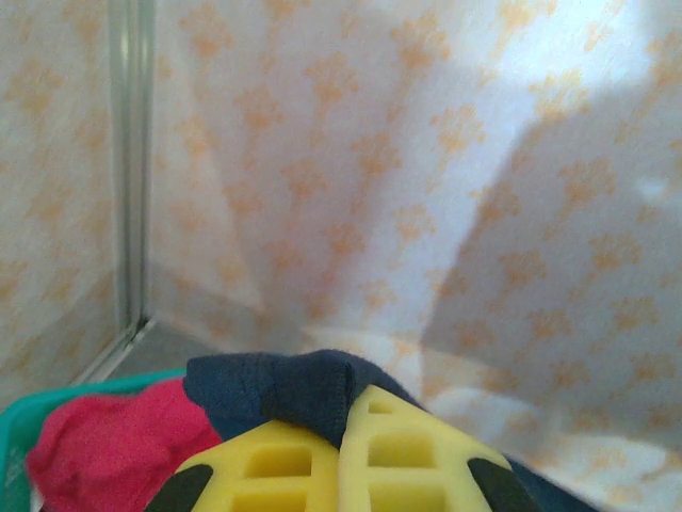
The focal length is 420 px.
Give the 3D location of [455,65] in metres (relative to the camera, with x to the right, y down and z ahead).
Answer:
(0.115, -0.184, 0.401)

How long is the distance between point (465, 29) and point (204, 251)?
1.440 ft

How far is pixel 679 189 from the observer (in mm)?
410

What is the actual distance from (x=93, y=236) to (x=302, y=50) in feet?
1.177

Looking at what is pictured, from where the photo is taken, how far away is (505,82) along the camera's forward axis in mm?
398

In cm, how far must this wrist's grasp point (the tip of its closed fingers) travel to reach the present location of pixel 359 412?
1.5

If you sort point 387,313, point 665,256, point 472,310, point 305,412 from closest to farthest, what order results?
point 305,412, point 665,256, point 472,310, point 387,313

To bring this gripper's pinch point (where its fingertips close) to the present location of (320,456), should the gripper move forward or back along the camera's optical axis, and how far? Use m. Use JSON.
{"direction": "back", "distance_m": 0.028}

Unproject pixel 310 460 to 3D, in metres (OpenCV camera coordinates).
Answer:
(-0.004, 0.033, 0.068)

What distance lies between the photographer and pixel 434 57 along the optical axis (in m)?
0.401

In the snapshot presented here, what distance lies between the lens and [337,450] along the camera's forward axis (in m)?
0.067

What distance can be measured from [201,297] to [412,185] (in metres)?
0.386

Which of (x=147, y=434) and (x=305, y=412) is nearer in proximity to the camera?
(x=305, y=412)

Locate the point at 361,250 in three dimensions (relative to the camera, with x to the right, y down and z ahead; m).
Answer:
(0.034, -0.009, 0.546)

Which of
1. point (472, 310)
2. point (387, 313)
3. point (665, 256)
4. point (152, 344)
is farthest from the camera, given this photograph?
point (152, 344)

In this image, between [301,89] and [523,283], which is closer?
[301,89]

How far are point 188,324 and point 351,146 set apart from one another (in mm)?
435

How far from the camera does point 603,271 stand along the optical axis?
0.477 m

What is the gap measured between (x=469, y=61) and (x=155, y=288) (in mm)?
567

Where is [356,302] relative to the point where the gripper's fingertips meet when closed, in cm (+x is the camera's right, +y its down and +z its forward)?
(2.8, 3.0, 50.2)

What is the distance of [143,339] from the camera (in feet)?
2.239

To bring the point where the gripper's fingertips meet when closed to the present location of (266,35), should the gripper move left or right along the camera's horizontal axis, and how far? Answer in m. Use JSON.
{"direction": "left", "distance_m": 0.072}

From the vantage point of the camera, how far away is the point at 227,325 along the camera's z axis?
0.691 meters

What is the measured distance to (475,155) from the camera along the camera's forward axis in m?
0.443

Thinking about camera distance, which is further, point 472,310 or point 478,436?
point 478,436

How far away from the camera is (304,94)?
453 millimetres
